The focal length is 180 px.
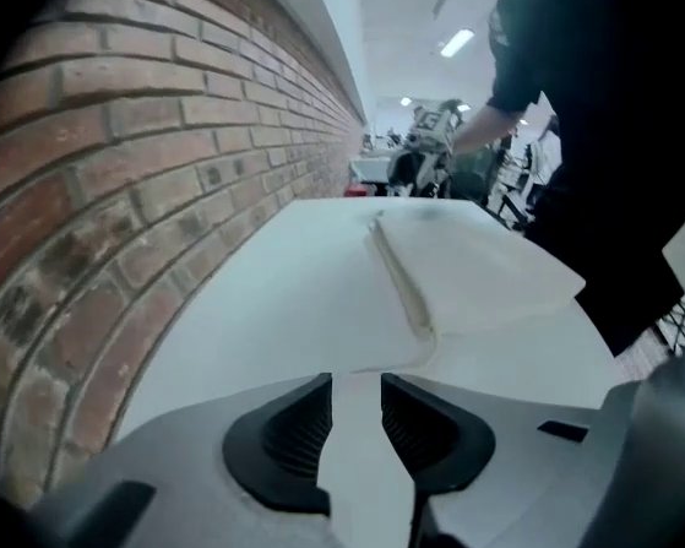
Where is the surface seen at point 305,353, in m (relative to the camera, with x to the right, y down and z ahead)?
(-0.037, 0.078, 0.172)

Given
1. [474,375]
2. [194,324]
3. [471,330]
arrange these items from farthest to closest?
1. [194,324]
2. [471,330]
3. [474,375]

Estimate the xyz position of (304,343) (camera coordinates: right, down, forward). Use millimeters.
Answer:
(-39, 71, 181)

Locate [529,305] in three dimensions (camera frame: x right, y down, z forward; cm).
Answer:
(24.4, 3.9, 17.2)

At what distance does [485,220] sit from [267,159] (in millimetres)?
584

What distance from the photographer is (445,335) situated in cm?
16.5

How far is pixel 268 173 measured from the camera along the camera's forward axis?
45.3cm

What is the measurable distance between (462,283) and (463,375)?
12.2 cm

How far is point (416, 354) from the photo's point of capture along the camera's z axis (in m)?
0.16

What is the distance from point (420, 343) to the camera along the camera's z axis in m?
0.17

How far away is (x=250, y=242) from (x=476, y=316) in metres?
0.42

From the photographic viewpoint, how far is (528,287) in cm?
19.2

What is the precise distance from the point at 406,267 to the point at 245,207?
0.35 meters

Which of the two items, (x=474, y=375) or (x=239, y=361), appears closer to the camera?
(x=474, y=375)

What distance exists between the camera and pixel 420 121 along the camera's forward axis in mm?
324

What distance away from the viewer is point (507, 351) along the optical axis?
14.0 cm

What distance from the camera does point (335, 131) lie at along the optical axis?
1139mm

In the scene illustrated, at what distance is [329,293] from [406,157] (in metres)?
0.35

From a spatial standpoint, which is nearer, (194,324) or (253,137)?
(194,324)

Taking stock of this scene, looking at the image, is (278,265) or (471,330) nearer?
(471,330)

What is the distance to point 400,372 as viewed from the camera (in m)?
0.15

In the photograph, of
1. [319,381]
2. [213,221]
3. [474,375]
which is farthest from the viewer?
[213,221]

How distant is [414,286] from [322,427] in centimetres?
15.8
